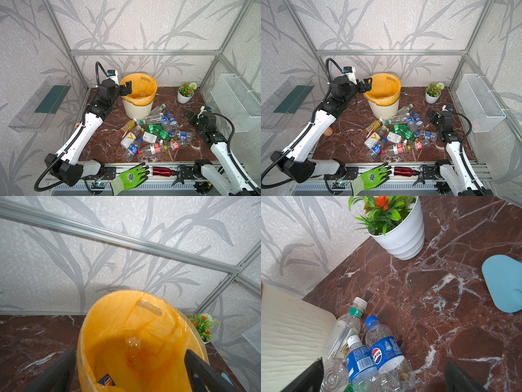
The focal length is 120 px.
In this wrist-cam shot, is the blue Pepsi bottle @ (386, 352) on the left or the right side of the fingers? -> Right
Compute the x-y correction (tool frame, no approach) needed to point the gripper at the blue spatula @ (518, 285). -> Right by 219 millimeters; up by 12 millimeters
